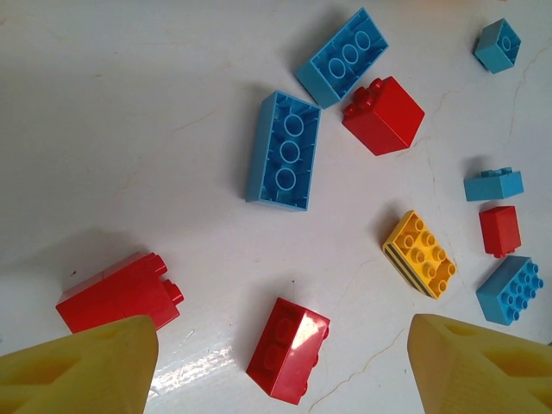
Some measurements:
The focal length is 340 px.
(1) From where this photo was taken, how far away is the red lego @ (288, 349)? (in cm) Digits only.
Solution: 17.8
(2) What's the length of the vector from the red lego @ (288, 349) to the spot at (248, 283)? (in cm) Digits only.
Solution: 4.5
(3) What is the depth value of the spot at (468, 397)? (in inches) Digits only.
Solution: 2.6
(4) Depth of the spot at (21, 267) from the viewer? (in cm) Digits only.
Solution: 15.2
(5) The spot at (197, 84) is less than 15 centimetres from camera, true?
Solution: No.
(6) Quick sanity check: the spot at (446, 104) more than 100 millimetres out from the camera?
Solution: Yes.
